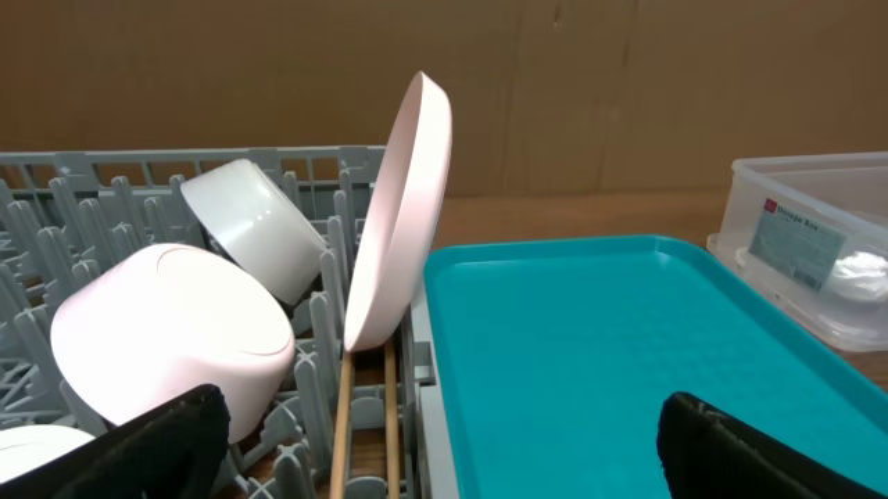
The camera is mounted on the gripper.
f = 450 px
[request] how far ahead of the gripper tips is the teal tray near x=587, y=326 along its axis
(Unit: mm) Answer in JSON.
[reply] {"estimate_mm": 245}
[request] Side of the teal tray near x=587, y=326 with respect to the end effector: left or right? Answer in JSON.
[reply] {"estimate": "right"}
